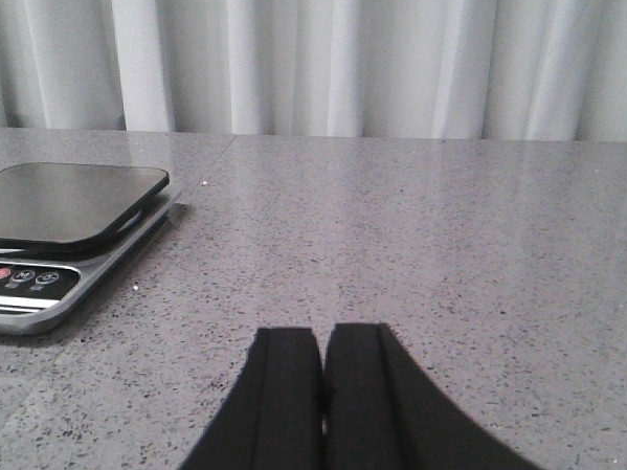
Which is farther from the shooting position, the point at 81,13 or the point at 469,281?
the point at 81,13

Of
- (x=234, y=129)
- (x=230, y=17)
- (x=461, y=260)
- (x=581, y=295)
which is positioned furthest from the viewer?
(x=234, y=129)

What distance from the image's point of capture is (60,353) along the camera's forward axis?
0.267m

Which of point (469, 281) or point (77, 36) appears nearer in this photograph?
point (469, 281)

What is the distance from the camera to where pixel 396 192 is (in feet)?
1.619

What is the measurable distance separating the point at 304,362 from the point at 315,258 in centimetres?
27.3

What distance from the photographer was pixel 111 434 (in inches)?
8.63

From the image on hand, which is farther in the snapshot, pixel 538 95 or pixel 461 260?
pixel 538 95

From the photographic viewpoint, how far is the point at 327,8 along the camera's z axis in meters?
0.648

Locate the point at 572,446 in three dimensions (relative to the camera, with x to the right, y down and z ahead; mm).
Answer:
(107, 87, 218)

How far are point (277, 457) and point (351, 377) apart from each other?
0.024 m

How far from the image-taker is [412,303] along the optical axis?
0.314 meters

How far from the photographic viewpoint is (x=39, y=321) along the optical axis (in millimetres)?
264

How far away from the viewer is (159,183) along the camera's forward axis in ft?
1.310

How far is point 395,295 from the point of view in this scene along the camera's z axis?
1.055ft

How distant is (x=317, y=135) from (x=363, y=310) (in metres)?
0.442

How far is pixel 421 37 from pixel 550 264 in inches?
15.84

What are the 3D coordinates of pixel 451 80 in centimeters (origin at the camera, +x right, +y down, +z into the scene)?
(17.6, -19.7, 65.6)

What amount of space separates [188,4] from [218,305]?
495 millimetres

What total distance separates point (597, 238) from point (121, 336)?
348mm

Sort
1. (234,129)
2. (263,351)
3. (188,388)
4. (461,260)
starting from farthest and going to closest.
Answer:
1. (234,129)
2. (461,260)
3. (188,388)
4. (263,351)

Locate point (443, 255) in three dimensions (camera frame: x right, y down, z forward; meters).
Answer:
(0.093, 0.015, 0.371)

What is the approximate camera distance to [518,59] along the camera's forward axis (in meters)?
0.656
